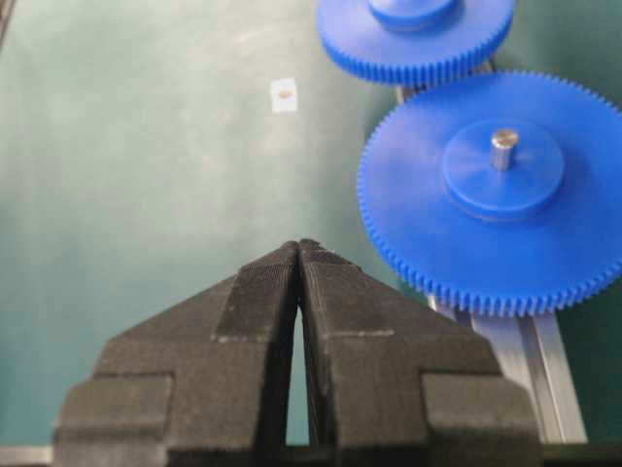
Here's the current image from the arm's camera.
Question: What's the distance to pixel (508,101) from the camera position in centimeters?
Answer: 36.0 centimetres.

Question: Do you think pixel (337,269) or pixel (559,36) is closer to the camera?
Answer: Pixel (337,269).

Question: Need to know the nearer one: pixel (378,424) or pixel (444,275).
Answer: Pixel (378,424).

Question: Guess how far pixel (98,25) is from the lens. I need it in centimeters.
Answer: 56.1 centimetres.

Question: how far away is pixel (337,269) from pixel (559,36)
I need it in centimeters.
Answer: 39.5 centimetres.

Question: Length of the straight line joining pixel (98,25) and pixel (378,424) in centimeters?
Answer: 57.0 centimetres.

